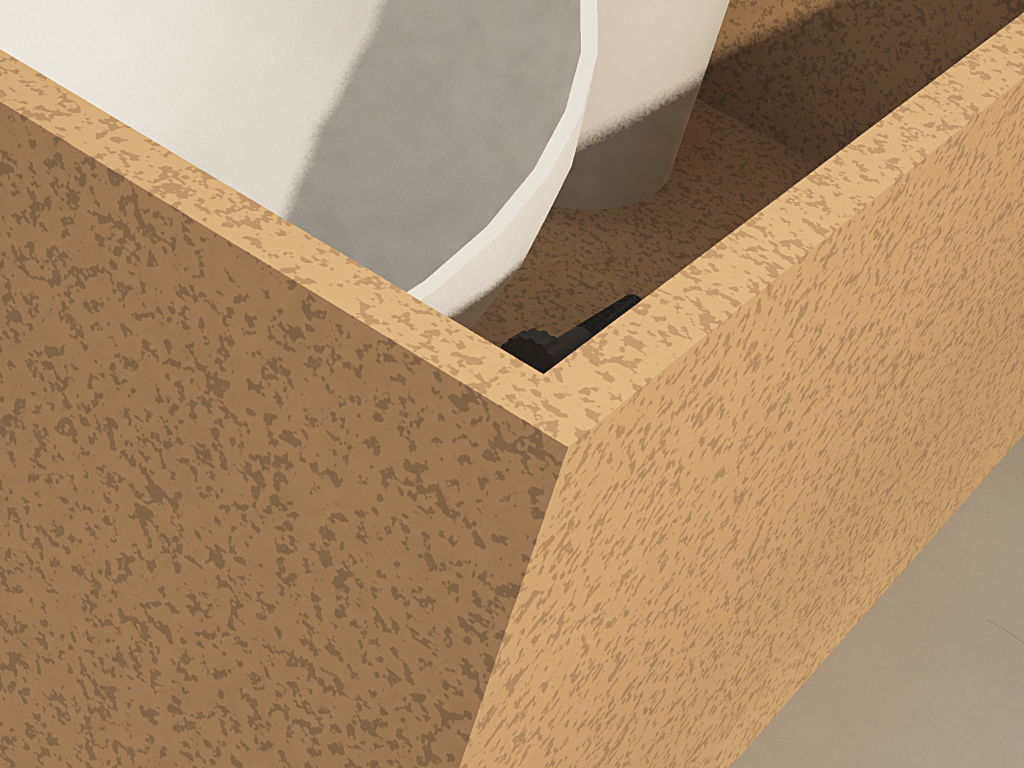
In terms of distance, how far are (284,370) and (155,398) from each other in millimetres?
24

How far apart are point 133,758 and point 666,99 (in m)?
0.331

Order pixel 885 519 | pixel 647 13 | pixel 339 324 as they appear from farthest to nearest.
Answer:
pixel 647 13 > pixel 885 519 > pixel 339 324

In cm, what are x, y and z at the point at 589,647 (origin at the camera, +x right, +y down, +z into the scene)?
(1.1, 3.7, 32.2)

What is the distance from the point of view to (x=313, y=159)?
1.580 ft

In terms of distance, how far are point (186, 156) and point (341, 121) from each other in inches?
1.35

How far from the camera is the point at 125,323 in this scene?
296 mm

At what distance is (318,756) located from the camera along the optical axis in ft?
1.016

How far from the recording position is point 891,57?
659 millimetres

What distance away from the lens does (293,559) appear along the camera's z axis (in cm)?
29.7

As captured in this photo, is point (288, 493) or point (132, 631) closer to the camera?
point (288, 493)

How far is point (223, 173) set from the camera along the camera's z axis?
0.484 m

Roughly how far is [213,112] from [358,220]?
4.8 centimetres

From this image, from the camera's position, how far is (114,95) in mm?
494

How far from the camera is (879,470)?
447mm

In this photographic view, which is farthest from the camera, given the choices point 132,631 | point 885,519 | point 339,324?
point 885,519

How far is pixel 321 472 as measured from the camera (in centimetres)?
28.8

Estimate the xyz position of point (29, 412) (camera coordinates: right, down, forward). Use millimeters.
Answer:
(-66, 4, 313)

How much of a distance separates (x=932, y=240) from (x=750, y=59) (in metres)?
0.315

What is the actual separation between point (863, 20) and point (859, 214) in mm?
346

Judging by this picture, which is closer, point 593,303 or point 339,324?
point 339,324

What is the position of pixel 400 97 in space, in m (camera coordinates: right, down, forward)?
(-0.023, -0.059, 0.477)

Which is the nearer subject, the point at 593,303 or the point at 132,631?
the point at 132,631
